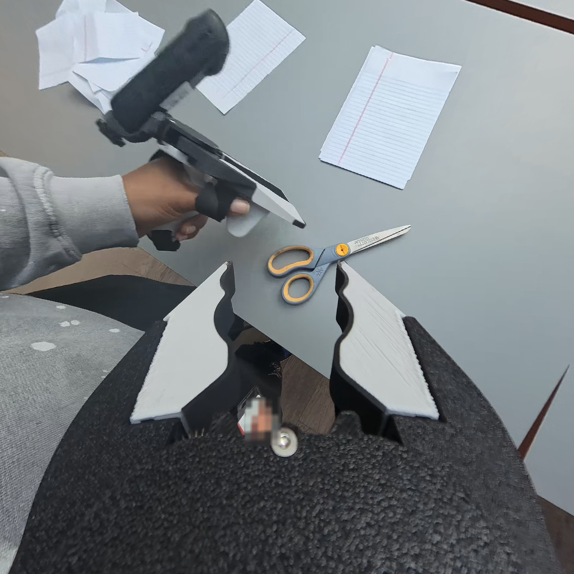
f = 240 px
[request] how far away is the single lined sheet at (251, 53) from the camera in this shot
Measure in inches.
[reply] About 16.0 in
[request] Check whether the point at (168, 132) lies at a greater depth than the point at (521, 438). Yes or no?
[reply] No
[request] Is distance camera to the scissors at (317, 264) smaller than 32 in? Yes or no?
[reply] Yes
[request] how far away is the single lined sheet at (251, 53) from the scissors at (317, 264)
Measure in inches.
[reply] About 15.0 in
